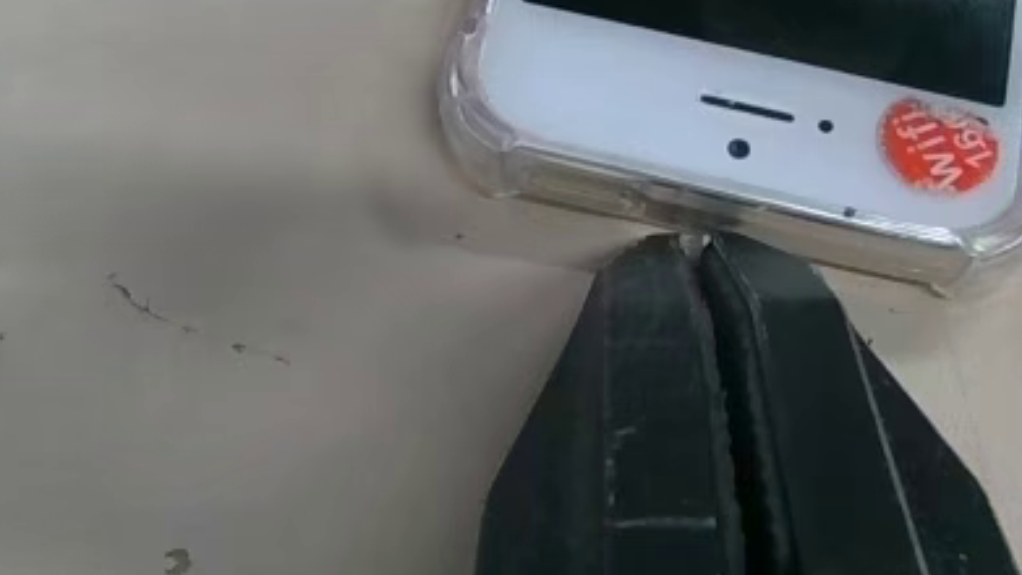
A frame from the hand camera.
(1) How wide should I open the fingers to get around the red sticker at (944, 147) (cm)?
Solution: It's about 1.2 centimetres across.
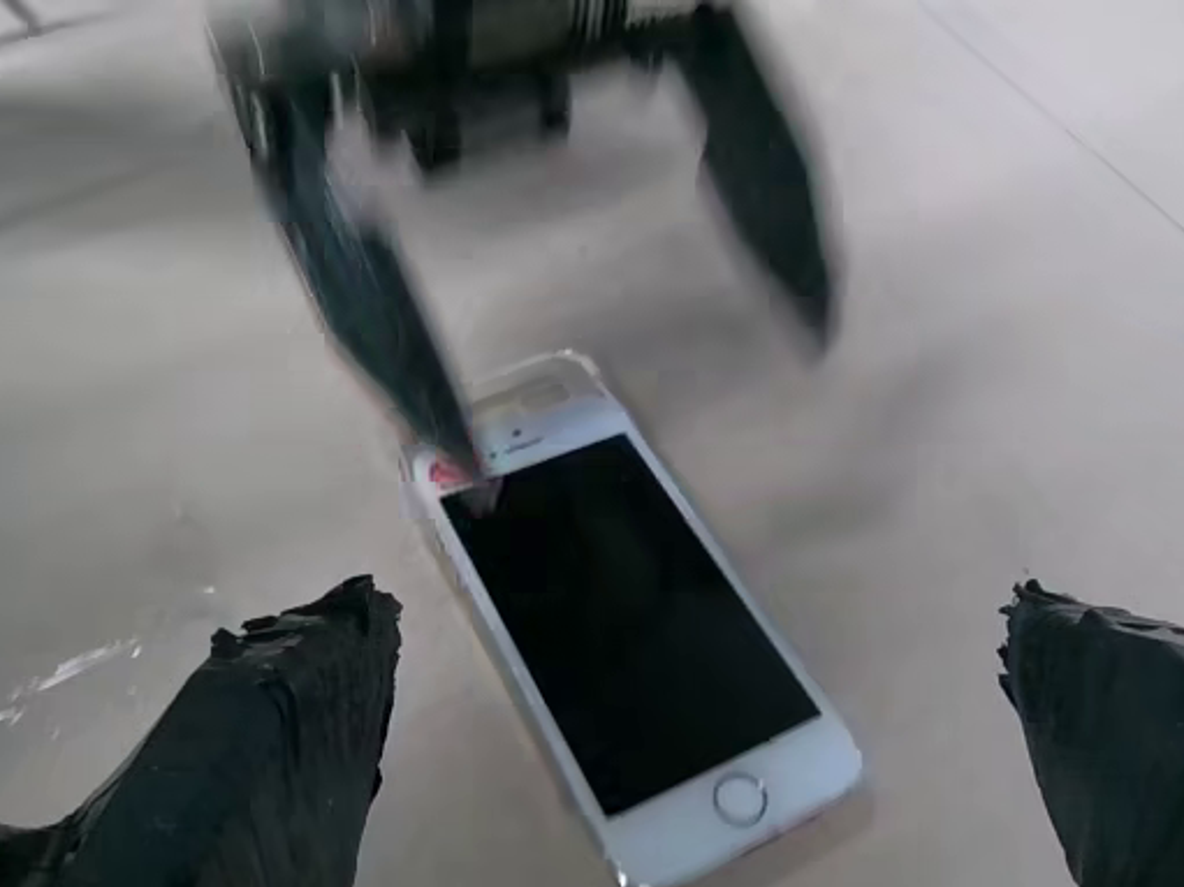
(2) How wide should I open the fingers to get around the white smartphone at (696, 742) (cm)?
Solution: It's about 5.8 centimetres across.
